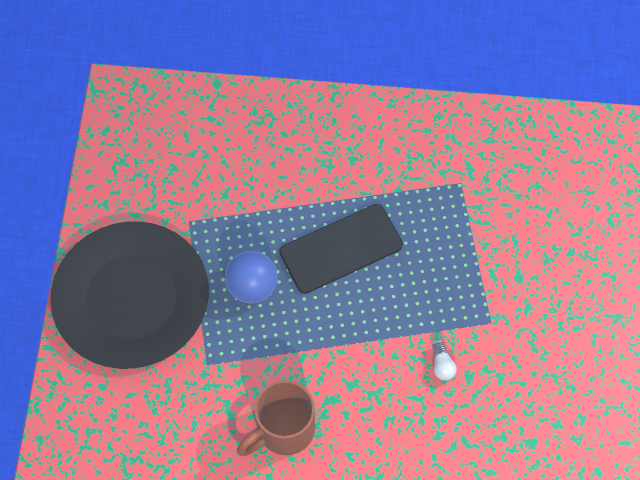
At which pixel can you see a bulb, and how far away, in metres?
(443, 362), 1.681 metres

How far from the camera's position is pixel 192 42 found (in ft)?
8.984

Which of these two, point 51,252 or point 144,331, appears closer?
point 144,331

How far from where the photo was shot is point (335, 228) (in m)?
1.776

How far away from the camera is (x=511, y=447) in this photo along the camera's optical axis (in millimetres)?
1665

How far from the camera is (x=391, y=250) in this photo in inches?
69.40

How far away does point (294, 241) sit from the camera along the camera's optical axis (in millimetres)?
1769

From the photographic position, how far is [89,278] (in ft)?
5.752

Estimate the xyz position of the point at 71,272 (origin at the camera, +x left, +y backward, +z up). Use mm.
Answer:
(320, -1749, -42)

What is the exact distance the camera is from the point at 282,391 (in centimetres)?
165.1

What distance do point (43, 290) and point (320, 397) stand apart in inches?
38.73

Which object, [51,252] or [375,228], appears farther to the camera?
[51,252]

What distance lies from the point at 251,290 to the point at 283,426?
0.568 feet

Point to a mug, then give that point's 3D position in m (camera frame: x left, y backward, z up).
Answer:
(282, 420), at (0.046, -1.677, -0.223)

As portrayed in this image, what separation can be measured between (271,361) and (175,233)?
21.3cm

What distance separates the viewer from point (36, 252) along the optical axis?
8.384ft

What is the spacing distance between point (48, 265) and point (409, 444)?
109.3cm

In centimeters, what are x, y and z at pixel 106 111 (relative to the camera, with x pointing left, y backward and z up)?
(29.2, -185.8, 17.6)

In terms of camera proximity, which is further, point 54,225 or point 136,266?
point 54,225
